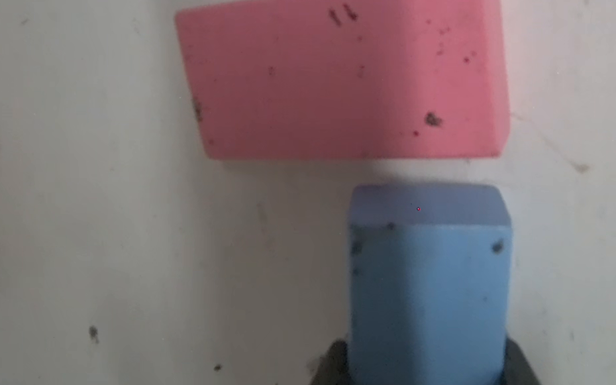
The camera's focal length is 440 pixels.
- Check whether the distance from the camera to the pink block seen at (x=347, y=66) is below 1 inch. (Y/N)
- N.
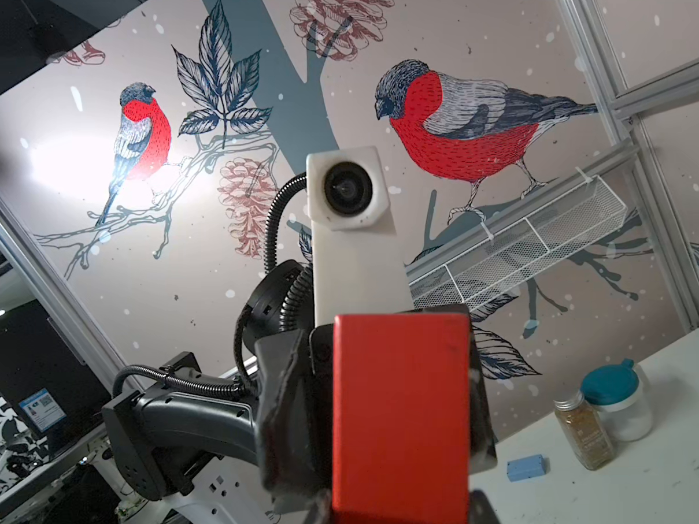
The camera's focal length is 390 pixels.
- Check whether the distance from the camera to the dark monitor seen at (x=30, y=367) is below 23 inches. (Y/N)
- N.
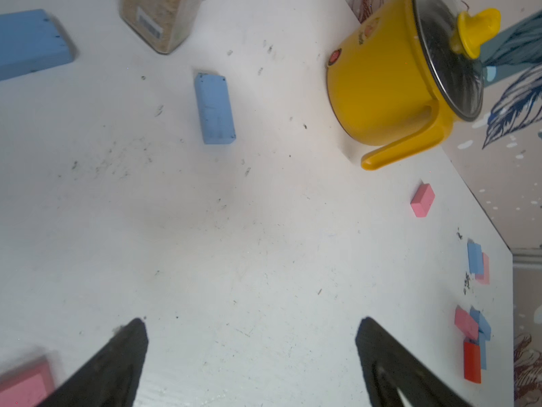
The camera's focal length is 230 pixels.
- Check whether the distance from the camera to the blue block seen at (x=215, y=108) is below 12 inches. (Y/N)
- Y.
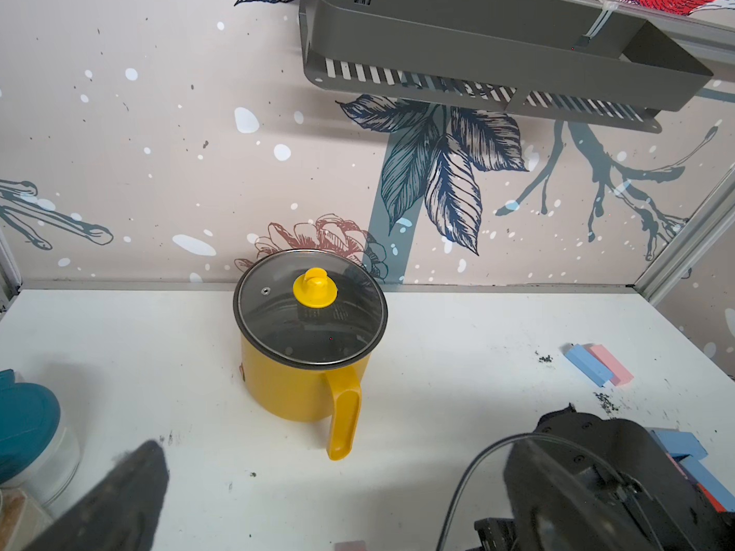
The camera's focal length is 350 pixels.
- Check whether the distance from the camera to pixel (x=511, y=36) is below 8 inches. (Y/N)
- N.
